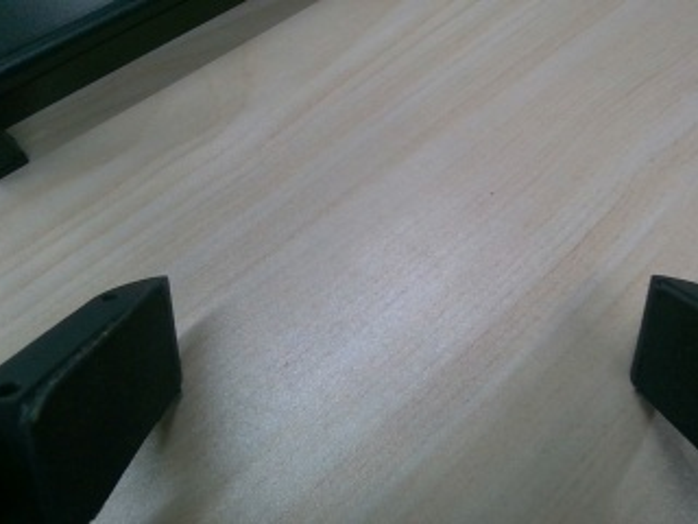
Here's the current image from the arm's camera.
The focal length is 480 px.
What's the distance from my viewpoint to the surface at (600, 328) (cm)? 10.7
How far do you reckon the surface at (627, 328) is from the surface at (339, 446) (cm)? 7.0
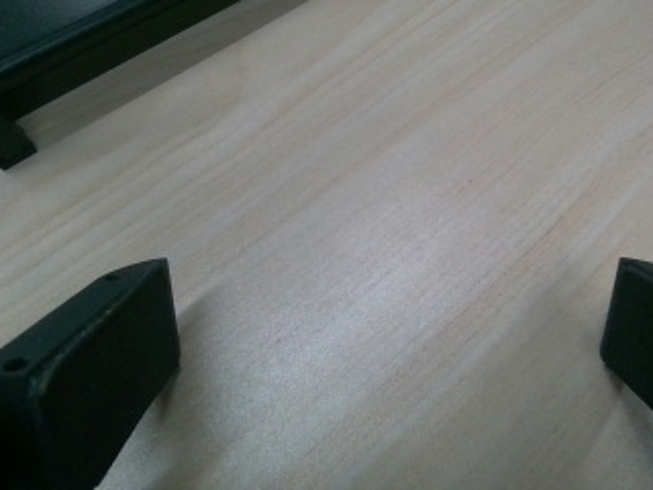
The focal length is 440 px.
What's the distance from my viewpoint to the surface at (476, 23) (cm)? 15.5
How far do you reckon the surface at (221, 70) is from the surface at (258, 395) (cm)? 10.4
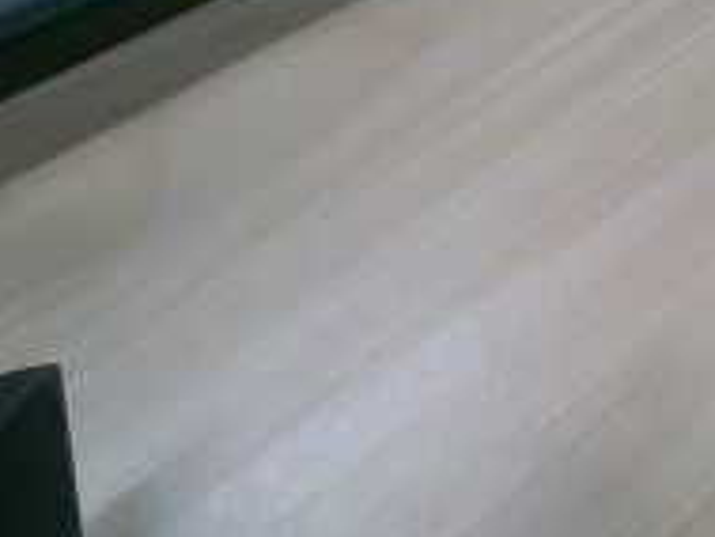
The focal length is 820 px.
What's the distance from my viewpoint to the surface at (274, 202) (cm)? 14.6
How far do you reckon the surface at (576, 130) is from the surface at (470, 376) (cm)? 5.9
